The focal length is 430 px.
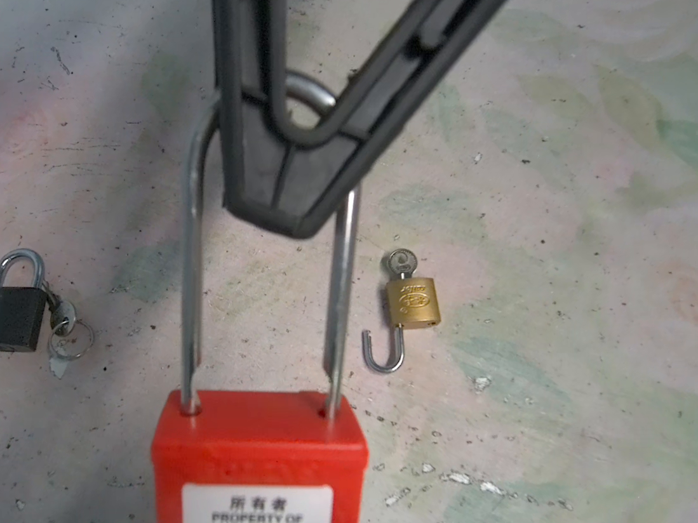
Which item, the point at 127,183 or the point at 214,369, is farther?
the point at 127,183

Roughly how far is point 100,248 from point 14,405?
0.273 ft

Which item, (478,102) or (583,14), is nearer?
(478,102)

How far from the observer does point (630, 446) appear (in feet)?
0.647

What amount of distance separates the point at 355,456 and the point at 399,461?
0.119 meters

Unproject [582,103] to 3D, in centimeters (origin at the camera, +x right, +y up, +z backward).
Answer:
(11.7, 7.5, -27.2)

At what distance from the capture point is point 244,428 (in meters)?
0.072

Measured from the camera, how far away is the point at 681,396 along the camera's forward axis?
0.209 meters

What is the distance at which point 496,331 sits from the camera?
0.211m

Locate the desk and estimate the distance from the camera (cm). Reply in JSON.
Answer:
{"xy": [583, 494], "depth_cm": 18.6}

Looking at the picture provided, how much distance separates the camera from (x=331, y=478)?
0.073 m

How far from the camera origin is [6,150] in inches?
8.85

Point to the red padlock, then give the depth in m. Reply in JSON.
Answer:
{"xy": [256, 494], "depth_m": 0.071}

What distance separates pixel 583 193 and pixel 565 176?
0.011 meters

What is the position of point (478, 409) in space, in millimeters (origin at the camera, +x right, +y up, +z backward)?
(53, -61, -195)

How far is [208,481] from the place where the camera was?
0.068 m

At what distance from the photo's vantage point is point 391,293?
20.6 centimetres

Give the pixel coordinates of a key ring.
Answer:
(70,335)

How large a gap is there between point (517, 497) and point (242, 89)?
0.183 meters

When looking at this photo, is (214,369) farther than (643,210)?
No

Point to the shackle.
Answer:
[192,268]
